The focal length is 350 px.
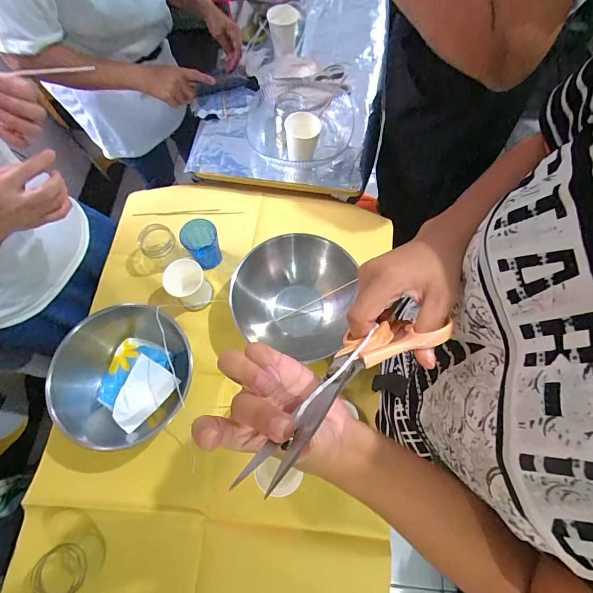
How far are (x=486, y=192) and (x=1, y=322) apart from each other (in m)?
0.785

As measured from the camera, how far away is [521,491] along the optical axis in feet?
0.648

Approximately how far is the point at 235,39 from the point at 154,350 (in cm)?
73.0

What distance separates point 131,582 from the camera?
1.828ft

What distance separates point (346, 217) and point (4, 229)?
615 mm

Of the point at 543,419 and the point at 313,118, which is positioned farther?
the point at 313,118

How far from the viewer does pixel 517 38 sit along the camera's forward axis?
0.446 metres

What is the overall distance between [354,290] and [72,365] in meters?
0.478

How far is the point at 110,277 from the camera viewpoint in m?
0.724

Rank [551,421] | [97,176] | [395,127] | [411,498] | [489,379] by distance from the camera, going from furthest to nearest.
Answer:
1. [97,176]
2. [395,127]
3. [411,498]
4. [489,379]
5. [551,421]

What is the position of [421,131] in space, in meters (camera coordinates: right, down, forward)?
(0.261, -0.346, 0.728)

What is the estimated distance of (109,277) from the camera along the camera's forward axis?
2.370 ft

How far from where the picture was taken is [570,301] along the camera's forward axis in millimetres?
202

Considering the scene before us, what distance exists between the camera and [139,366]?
61.7 cm

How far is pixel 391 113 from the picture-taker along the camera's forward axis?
728mm

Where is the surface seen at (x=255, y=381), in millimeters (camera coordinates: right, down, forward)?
(-24, 49, 201)

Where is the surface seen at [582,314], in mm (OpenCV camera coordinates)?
(163, 10, 199)

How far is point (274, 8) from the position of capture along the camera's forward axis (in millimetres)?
802

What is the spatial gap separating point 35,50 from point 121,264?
0.411 metres

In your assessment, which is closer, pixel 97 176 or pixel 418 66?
pixel 418 66

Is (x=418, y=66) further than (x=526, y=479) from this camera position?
Yes

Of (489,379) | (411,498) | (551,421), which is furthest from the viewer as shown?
(411,498)

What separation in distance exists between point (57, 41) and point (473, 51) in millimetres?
741
